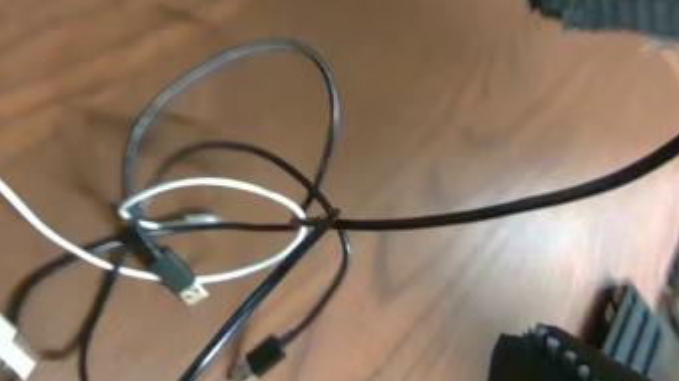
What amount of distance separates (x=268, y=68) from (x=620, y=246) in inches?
16.43

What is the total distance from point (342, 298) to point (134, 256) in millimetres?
150

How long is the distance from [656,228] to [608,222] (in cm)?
9.0

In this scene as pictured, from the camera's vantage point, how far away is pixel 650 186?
0.756 metres

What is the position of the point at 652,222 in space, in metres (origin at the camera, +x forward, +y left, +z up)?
(0.737, -0.316, -0.030)

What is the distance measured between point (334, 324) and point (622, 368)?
352 mm

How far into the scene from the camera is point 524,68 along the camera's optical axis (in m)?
0.658

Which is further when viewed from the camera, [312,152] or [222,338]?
[312,152]

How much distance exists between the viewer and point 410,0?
1.864ft

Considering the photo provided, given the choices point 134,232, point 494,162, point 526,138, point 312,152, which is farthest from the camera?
point 526,138

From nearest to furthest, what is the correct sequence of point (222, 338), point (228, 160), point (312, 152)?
point (222, 338), point (228, 160), point (312, 152)

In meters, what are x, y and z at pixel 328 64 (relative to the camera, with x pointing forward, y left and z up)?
(0.484, 0.009, 0.094)

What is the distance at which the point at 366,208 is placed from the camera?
0.476 meters

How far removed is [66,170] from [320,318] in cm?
18.6

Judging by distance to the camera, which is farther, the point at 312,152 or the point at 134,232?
the point at 312,152

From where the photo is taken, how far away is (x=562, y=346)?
94 mm

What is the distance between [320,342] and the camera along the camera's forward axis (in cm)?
42.2

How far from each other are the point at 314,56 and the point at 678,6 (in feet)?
1.100

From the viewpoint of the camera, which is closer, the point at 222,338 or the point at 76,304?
the point at 76,304

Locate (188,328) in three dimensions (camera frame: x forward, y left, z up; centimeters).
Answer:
(36.3, 8.5, -7.7)

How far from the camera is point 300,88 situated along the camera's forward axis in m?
0.460

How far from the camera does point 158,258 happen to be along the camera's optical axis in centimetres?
35.0

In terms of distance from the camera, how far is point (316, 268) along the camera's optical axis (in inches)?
17.05
